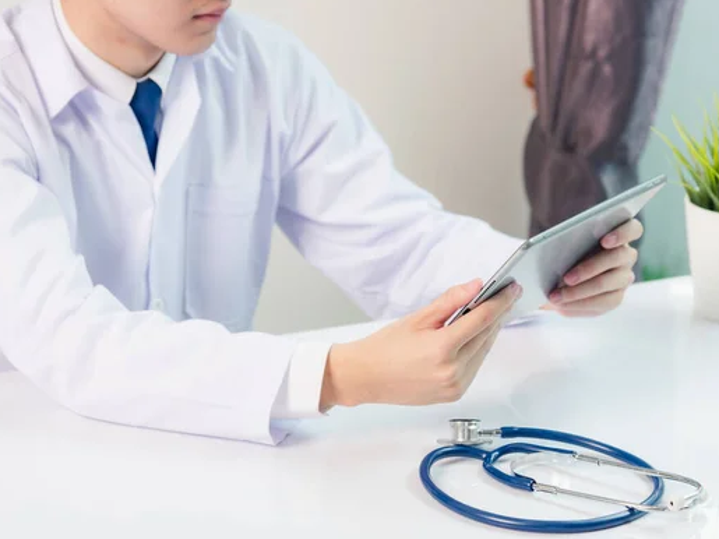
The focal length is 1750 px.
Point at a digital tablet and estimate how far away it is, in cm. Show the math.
Location: (560, 252)
Opposite edges: (446, 324), (663, 176)
Span in the image = √((663 - 446)² + (324 - 176)²) = 263 px
Actual span ≈ 24.7 cm
Depth = focal length · actual span / span in the image = 1750 · 24.7 / 263 = 164.4 cm
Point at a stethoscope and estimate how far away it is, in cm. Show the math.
Location: (549, 455)
Opposite edges: (423, 458), (702, 500)
Span in the image = √((702 - 423)² + (500 - 458)²) = 282 px
Actual span ≈ 25.0 cm
Depth = focal length · actual span / span in the image = 1750 · 25.0 / 282 = 155.1 cm
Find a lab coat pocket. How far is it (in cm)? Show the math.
Location: (222, 254)
Opposite edges: (218, 186), (225, 326)
Span in the image = √((225 - 218)² + (326 - 186)²) = 140 px
Actual span ≈ 16.2 cm
Depth = focal length · actual span / span in the image = 1750 · 16.2 / 140 = 202.5 cm
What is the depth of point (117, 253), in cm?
191.7
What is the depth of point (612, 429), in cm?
160.8
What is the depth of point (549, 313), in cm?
185.8
